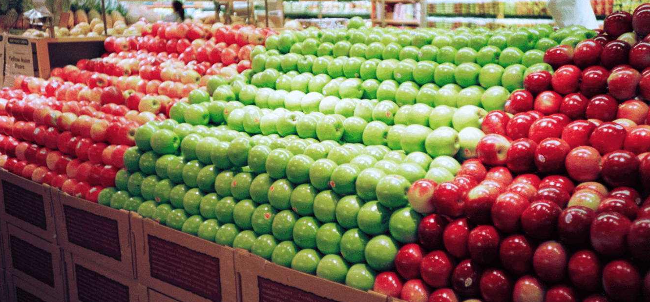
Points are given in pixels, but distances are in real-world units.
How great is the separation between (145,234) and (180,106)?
707mm

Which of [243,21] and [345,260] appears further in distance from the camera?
[243,21]

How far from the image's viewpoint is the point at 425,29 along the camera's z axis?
8.67 ft

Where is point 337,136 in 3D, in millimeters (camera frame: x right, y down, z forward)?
(55, -64, 2221)

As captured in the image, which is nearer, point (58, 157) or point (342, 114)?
point (342, 114)

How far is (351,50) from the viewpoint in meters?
2.60

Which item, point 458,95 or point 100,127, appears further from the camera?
point 100,127

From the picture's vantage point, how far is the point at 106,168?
2.71 metres

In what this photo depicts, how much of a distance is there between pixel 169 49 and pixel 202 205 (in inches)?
73.9

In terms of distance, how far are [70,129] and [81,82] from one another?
751 mm

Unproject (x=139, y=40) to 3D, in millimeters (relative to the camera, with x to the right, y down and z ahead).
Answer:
(-1460, -869, 3923)

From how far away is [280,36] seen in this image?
2.94 metres

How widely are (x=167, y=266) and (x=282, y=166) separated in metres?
0.77

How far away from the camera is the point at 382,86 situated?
7.59 ft

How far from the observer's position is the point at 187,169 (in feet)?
7.66

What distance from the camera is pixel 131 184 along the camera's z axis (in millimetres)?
2544

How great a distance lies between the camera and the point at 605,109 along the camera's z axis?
164 cm

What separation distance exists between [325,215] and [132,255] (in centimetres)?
112

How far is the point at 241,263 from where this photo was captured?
201 centimetres

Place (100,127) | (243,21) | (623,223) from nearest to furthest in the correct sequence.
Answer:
(623,223)
(100,127)
(243,21)

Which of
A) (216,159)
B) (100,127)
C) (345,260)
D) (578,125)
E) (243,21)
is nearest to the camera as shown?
(578,125)

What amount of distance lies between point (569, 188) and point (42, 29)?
18.4ft

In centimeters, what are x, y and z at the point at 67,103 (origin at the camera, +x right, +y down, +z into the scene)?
(-163, -30, 318)
